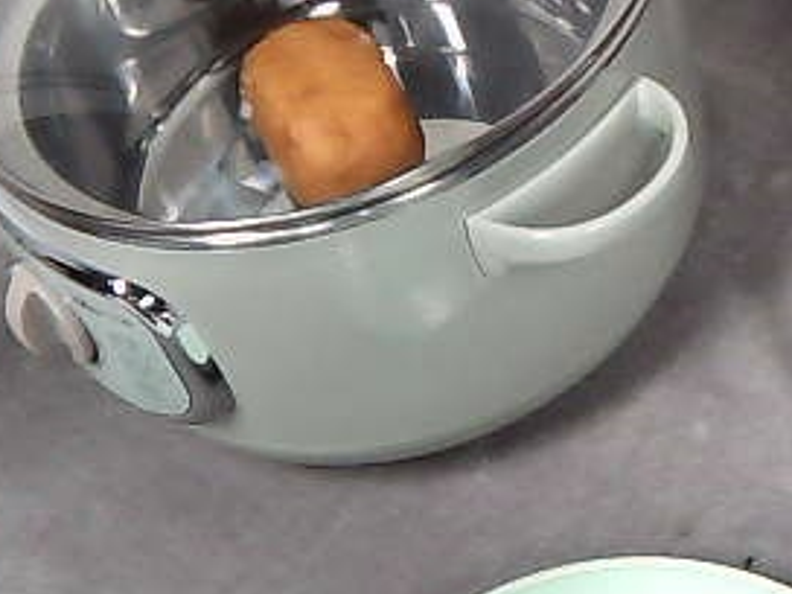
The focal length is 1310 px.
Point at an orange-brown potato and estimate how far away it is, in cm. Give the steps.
Location: (330, 112)
Edges: (262, 139), (392, 74)
Apparent size = √((392 − 262)² + (139 − 74)²) = 145 px
Real size ≈ 5.0 cm
Depth = focal length × real size ÷ apparent size = 1310 × 5.0 ÷ 145 = 45.2 cm
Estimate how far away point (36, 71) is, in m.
0.45
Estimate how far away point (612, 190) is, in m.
0.39
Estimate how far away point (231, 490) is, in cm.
48.8
